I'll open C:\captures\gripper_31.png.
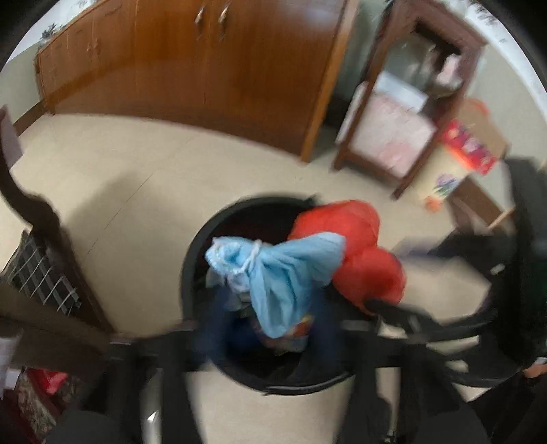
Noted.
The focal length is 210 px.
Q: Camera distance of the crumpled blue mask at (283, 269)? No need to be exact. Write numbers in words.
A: eleven centimetres
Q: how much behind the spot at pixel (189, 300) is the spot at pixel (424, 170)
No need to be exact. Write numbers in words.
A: fifty-two centimetres
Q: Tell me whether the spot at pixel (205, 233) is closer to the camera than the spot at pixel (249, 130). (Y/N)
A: Y
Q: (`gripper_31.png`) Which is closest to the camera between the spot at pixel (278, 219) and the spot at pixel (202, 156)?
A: the spot at pixel (278, 219)
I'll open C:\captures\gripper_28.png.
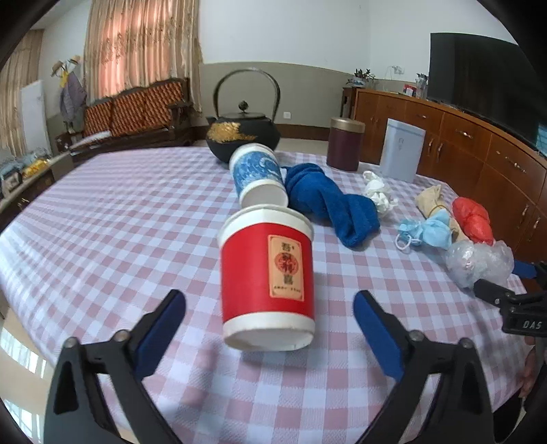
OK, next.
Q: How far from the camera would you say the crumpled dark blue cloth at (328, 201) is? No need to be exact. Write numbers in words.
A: twenty-two centimetres
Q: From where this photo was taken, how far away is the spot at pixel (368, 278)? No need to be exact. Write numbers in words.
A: seventeen centimetres
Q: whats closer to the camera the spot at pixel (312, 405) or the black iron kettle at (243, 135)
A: the spot at pixel (312, 405)
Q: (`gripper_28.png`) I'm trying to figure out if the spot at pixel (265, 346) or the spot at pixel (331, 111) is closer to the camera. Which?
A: the spot at pixel (265, 346)
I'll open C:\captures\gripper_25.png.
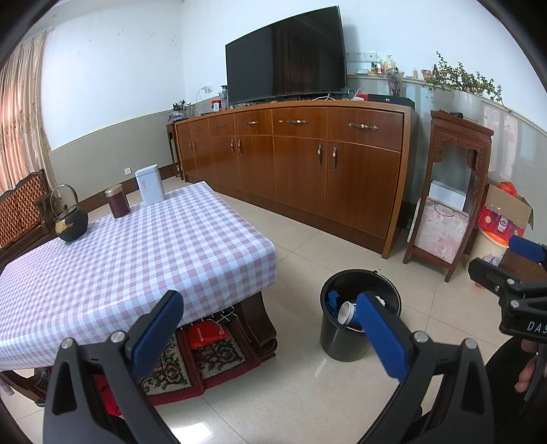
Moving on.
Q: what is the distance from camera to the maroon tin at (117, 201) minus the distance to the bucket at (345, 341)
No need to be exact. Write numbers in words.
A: eight centimetres
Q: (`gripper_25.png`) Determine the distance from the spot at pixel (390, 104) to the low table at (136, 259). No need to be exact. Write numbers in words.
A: one hundred two centimetres
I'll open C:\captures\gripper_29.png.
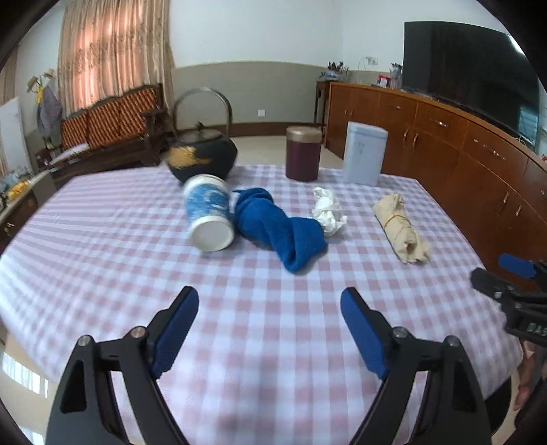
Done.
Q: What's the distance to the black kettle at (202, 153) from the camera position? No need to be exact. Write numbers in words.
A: thirty-four centimetres
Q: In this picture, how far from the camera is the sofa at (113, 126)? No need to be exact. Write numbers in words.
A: one hundred sixty-six centimetres
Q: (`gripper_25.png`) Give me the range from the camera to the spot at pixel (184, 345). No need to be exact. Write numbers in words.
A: fifty-three centimetres
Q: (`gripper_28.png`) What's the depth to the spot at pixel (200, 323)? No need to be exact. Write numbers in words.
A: fourteen centimetres
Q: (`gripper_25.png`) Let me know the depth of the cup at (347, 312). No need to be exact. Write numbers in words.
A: fifty-four centimetres
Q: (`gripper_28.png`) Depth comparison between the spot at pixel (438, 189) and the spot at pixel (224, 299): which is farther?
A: the spot at pixel (438, 189)
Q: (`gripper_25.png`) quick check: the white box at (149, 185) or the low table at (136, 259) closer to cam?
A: the low table
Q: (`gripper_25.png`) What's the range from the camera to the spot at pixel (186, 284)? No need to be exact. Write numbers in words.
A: thirty-two centimetres
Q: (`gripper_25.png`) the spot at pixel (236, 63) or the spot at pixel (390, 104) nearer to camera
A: the spot at pixel (390, 104)
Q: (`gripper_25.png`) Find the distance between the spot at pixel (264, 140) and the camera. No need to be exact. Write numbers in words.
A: one hundred twenty-four centimetres
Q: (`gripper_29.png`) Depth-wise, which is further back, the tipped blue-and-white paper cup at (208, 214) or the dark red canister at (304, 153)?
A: the dark red canister
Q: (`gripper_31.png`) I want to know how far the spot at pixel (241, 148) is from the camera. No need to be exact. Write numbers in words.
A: seventy-two centimetres
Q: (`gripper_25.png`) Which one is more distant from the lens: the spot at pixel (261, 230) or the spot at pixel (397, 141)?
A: the spot at pixel (261, 230)
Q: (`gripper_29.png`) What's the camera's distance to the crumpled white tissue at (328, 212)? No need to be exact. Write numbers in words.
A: twenty-six centimetres
